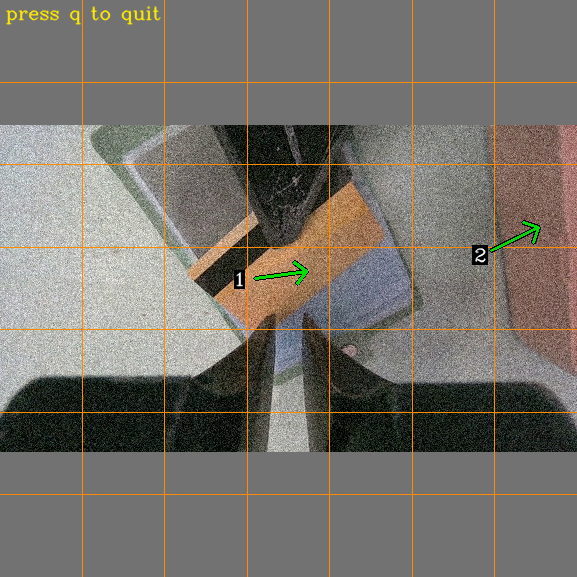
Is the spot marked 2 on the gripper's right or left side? right
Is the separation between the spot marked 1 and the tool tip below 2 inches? yes
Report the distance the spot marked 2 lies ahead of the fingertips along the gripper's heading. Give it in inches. about 1.1 inches
